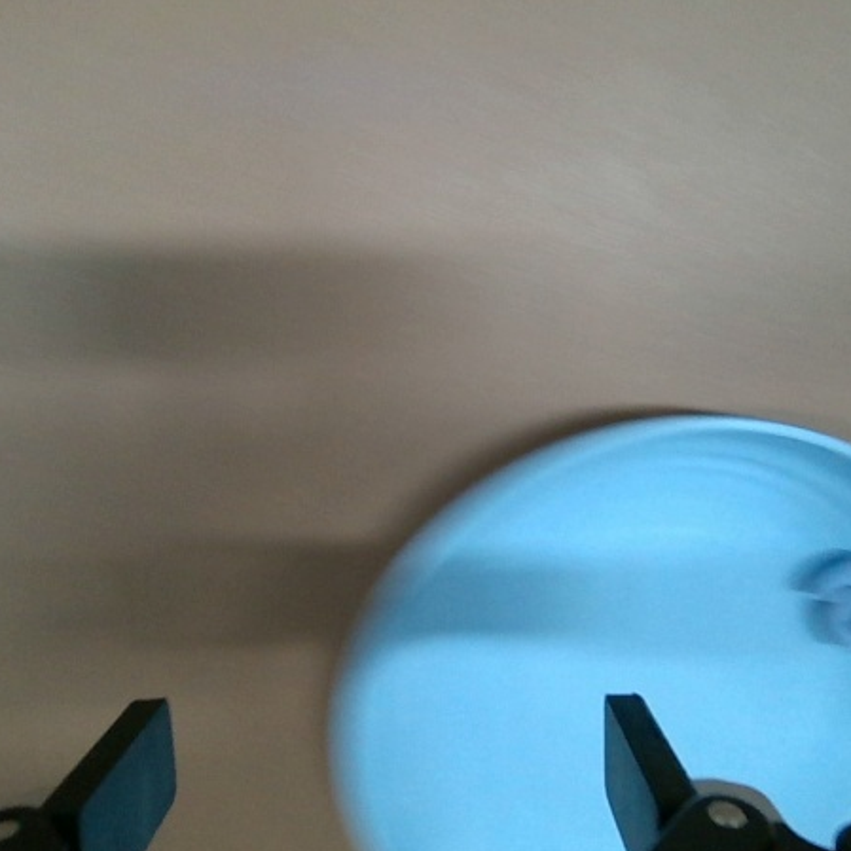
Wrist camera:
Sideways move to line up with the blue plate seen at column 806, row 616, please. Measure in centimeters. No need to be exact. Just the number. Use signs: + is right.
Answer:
13
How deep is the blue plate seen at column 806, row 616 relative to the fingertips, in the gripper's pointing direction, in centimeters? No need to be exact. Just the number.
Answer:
7
